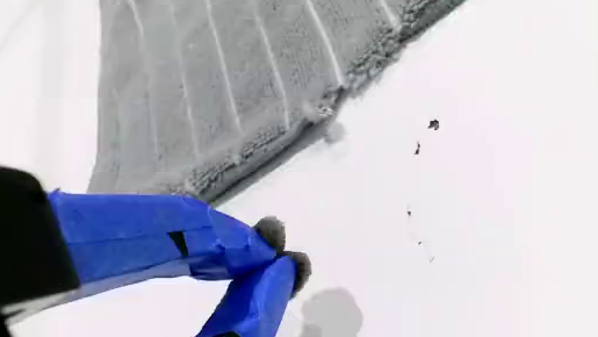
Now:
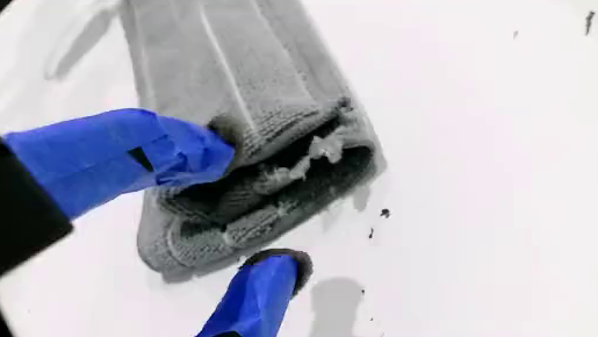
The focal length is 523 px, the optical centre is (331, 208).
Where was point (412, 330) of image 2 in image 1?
[470, 259]
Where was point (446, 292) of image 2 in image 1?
[510, 214]
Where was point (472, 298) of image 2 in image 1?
[542, 220]
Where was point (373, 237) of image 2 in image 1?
[421, 156]
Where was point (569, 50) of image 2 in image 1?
out of view
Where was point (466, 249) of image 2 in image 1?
[534, 163]
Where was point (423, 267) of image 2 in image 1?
[482, 187]
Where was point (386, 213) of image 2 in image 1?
[435, 127]
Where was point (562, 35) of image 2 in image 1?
out of view
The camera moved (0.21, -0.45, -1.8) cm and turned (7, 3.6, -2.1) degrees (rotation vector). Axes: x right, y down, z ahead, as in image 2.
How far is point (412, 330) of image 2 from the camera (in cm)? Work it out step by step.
Match in image 1: (470, 259)
Lens distortion: small
With the camera's turn undone = (470, 259) rotated by (-7, -3.6, 2.1) degrees = (435, 328)
Shift in x = 435 - 412 = 23 px
Pixels from centre = 435 - 331 = 104 px
Depth = (focal length * move right - pixels from centre * move ahead) / shift = (523 * 0.21 - 104 * (-1.8)) / 23 = (109.83 - (-187.2)) / 23 = 297.03 / 23 = 12.9 cm
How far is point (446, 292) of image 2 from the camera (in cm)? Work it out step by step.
Match in image 1: (510, 214)
Lens distortion: small
With the camera's turn undone = (510, 214) rotated by (-7, -3.6, 2.1) degrees = (474, 284)
Shift in x = 474 - 446 = 28 px
Pixels from centre = 474 - 331 = 143 px
Depth = (focal length * move right - pixels from centre * move ahead) / shift = (523 * 0.21 - 143 * (-1.8)) / 28 = (109.83 - (-257.4)) / 28 = 367.23 / 28 = 13.1 cm
